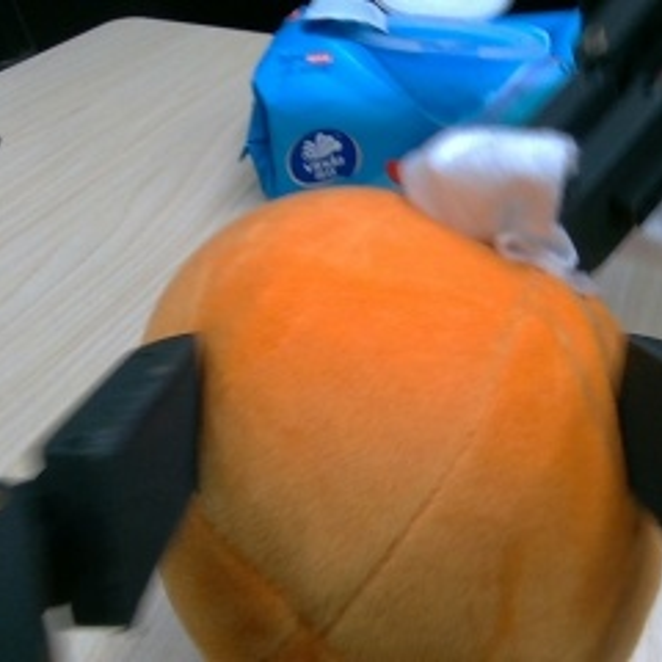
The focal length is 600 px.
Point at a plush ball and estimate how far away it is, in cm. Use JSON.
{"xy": [417, 528], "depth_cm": 7.7}
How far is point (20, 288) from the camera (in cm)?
28.4
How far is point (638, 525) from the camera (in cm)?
9.2
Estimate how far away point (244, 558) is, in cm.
8.3
